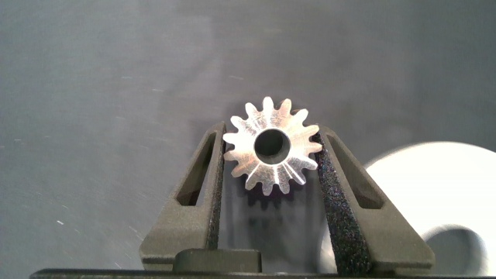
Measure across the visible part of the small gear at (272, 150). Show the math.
Real size ≈ 3.9 cm
Endpoints: (270, 97), (274, 184)
Size in pixels = √((274 − 270)² + (184 − 97)²) = 87 px
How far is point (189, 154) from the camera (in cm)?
14.3
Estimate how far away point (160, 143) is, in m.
0.14
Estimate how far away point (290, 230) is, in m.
0.15
